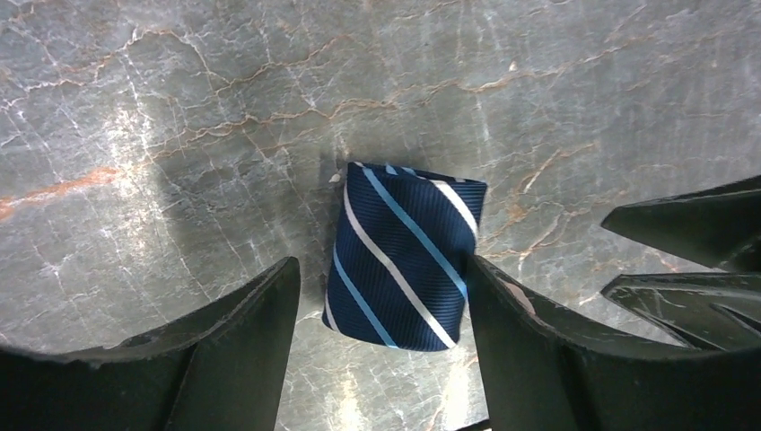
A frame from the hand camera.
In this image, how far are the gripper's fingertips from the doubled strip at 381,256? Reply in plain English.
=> Looks like 0.005 m.
